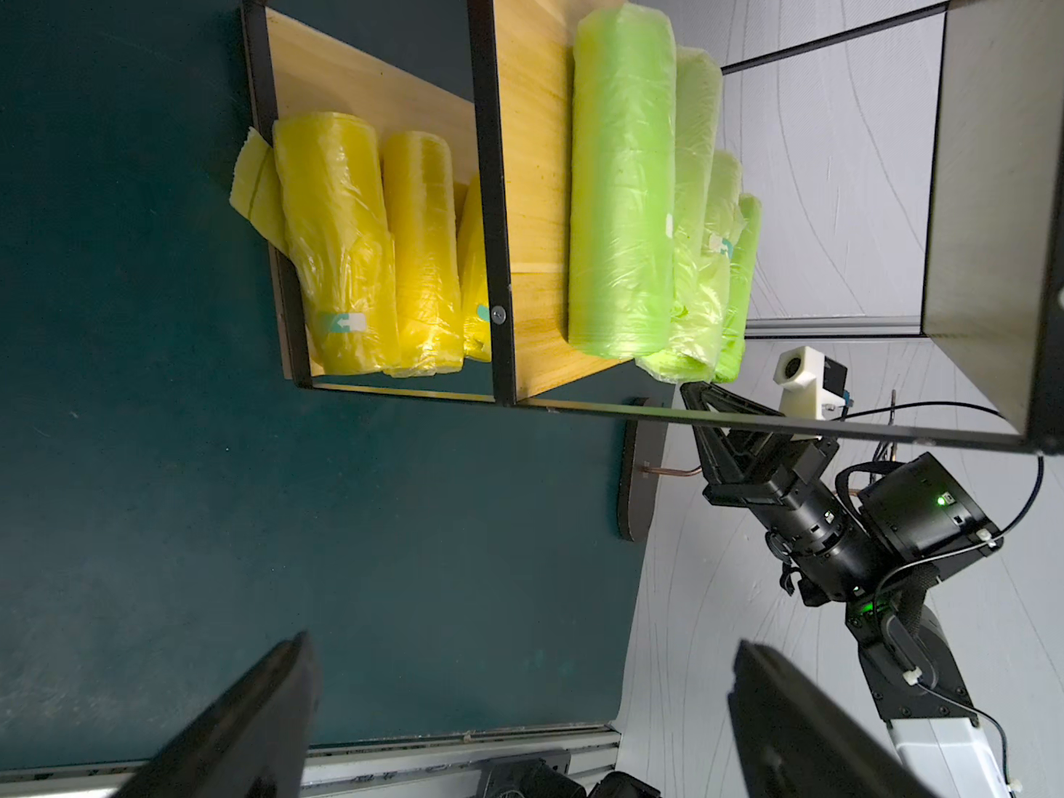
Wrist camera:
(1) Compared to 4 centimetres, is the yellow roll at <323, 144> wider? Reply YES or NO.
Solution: YES
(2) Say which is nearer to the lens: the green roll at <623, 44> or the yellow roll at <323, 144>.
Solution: the green roll
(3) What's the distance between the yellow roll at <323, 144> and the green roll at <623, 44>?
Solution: 15.1 centimetres
